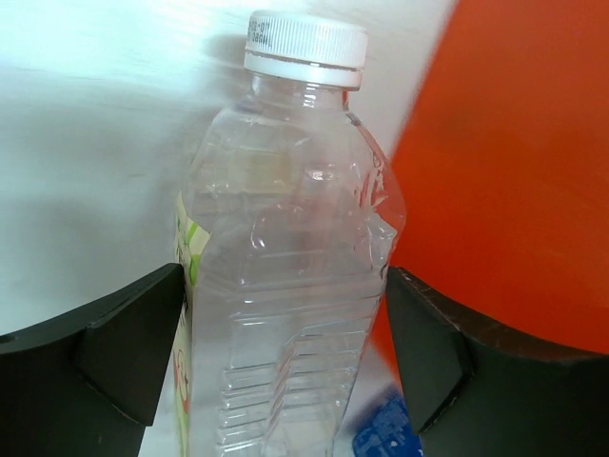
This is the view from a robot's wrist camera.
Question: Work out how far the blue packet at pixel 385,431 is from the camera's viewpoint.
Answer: 319 millimeters

